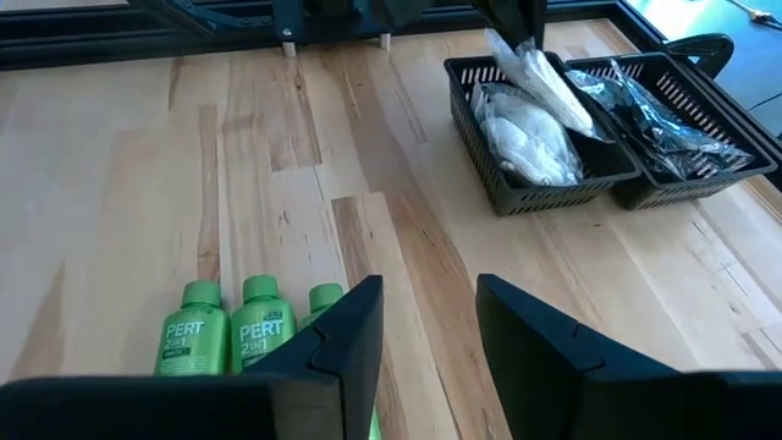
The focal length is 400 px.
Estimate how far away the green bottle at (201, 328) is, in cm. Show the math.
Actual size ≈ 3.6 cm
Edge pixels: (164, 326), (227, 331)
Size in pixels = √((227 − 164)² + (331 − 326)²) = 63 px
Distance = focal length × actual size ÷ size in pixels = 400 × 3.6 ÷ 63 = 22.9 cm
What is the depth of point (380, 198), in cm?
32.9
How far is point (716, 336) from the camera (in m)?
0.282
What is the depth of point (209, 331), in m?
0.235
